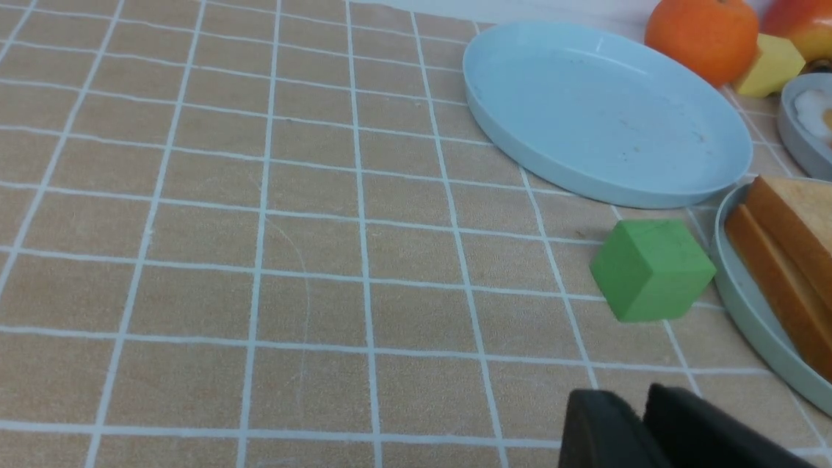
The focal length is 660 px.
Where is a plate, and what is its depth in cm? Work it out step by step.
Pixel: (601, 114)
Edges: (463, 58), (742, 174)
Size in pixels = sqrt((742 - 463)**2 + (174 - 58)**2) = 302 px
Actual size ~ 17.7 cm
Distance = focal length * actual size / size in pixels = 660 * 17.7 / 302 = 38.7 cm
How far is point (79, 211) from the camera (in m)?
0.28
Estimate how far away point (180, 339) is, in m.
0.25
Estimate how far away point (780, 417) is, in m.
0.28
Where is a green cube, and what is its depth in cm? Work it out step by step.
Pixel: (653, 270)
Edges: (617, 222), (682, 315)
Size in pixels = sqrt((682 - 617)**2 + (315 - 222)**2) = 113 px
Actual size ~ 5.3 cm
Distance = focal length * actual size / size in pixels = 660 * 5.3 / 113 = 31.0 cm
